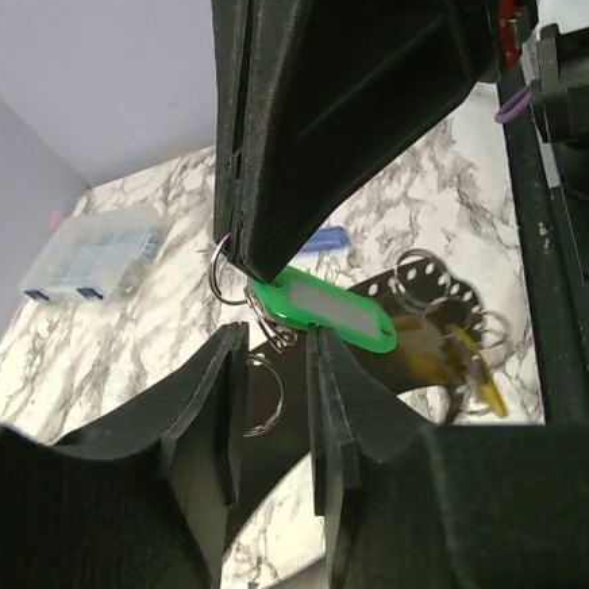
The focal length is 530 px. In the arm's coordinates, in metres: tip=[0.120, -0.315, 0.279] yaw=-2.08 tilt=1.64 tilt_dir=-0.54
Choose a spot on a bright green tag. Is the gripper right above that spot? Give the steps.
Bright green tag: pixel (299, 299)
Where the gripper would land: (488, 574)
Error right in the picture ≈ 0.008 m (as if seen from straight overhead; perspective puts the point's pixel left of the landing spot)
Error up in the picture ≈ 0.010 m
Picture right, in the arm's axes = (cos(yaw), sin(yaw)) = (cos(-2.08), sin(-2.08)) = (-0.487, -0.873)
Picture up, in the arm's axes = (-sin(yaw), cos(yaw)) = (0.873, -0.487)
Move = error right · picture right + error up · picture up = 0.008 · (-0.487, -0.873) + 0.010 · (0.873, -0.487) = (0.005, -0.012) m
Goal = tip + move = (0.120, -0.315) + (0.005, -0.012) = (0.125, -0.327) m
Length of the move = √(0.005² + (-0.012)²) = 0.013 m
Lined up (within 0.02 m)? 0.013 < 0.02, so yes
